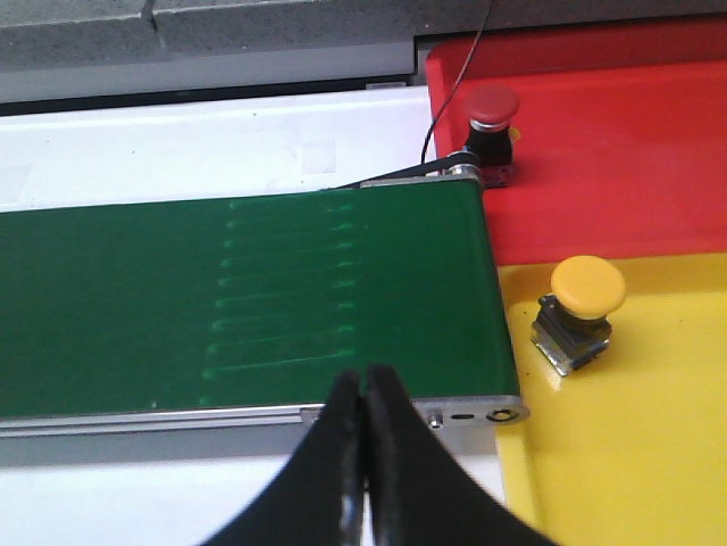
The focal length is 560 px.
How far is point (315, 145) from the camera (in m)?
0.50
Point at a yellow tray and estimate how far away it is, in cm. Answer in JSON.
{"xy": [617, 460], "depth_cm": 31.5}
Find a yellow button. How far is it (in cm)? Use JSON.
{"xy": [588, 287], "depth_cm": 29.6}
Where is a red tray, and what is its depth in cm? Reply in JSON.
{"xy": [619, 120], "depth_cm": 47.8}
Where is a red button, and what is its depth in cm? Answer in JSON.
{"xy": [493, 102], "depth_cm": 39.2}
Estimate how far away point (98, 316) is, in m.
0.33
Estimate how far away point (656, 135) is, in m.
0.46
